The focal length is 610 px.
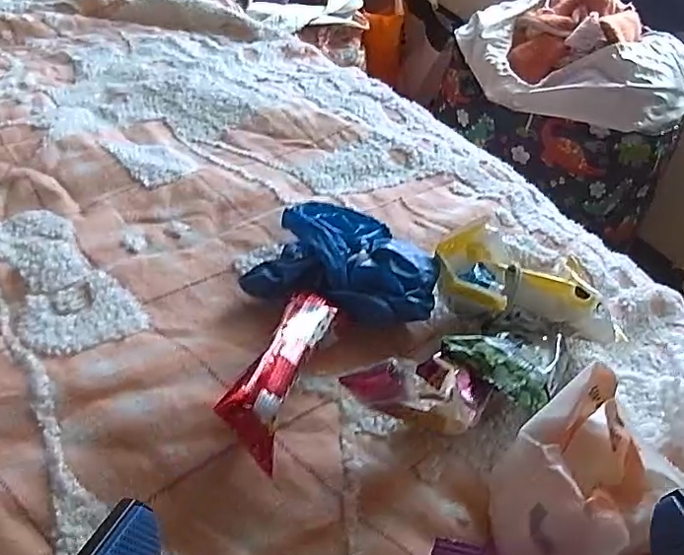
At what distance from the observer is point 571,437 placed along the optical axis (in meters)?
0.18

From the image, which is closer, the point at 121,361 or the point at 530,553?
the point at 530,553

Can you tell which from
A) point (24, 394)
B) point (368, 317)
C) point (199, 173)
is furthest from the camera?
point (199, 173)

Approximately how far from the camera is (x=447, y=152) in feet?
1.38

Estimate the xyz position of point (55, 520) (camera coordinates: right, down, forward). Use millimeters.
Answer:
(-85, 68, 153)

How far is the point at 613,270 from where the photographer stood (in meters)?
0.38

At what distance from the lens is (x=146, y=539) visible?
0.10m

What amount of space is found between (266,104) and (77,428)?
28.3 centimetres

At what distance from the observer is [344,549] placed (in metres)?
0.17

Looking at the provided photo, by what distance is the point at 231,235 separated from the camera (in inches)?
11.06

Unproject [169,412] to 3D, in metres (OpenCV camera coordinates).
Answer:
(-0.057, 0.043, 0.189)

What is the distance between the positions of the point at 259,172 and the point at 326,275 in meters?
0.11

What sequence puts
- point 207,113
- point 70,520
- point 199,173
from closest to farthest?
1. point 70,520
2. point 199,173
3. point 207,113

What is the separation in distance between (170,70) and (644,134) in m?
0.91

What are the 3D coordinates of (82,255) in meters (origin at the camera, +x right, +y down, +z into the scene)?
(-0.111, -0.011, 0.243)

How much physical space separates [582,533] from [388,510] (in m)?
0.06

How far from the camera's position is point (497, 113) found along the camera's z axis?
1136 millimetres

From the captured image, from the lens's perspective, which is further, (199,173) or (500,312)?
(199,173)

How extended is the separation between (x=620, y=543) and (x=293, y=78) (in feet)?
1.36

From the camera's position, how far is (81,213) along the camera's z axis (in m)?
0.27

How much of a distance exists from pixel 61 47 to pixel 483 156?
340 mm

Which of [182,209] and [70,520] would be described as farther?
[182,209]

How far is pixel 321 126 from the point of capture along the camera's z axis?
39.3 cm
